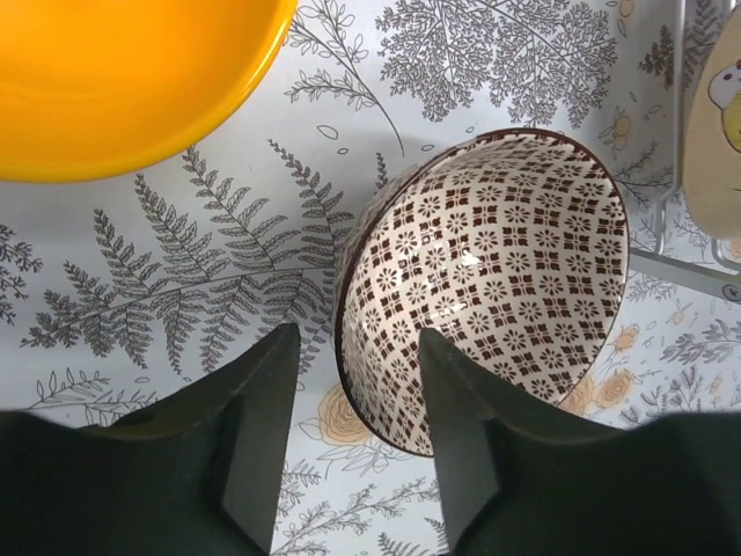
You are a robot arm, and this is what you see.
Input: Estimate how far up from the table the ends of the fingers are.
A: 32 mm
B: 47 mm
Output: B: 47 mm
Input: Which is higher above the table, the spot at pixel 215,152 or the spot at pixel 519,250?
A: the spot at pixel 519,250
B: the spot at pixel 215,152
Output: A: the spot at pixel 519,250
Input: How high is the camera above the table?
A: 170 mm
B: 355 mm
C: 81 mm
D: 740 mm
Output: A: 170 mm
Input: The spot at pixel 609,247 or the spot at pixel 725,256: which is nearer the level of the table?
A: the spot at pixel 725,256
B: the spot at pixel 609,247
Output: A: the spot at pixel 725,256
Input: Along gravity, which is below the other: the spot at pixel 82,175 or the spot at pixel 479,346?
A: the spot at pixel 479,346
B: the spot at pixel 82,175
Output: A: the spot at pixel 479,346
